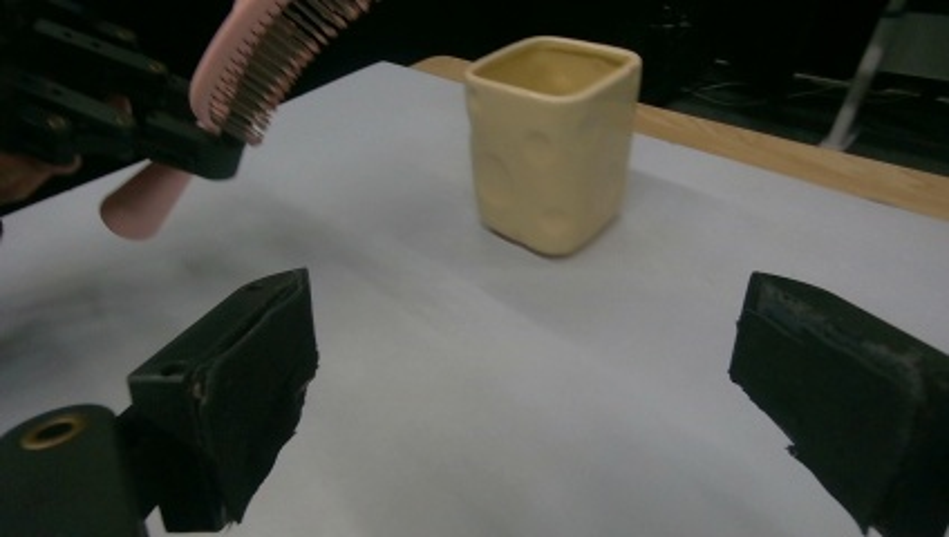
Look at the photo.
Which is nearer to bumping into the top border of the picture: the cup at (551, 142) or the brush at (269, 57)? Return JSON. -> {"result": "the brush"}
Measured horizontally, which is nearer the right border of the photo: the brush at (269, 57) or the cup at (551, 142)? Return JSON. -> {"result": "the cup"}
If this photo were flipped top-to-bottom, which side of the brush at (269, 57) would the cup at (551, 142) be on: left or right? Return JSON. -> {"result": "right"}
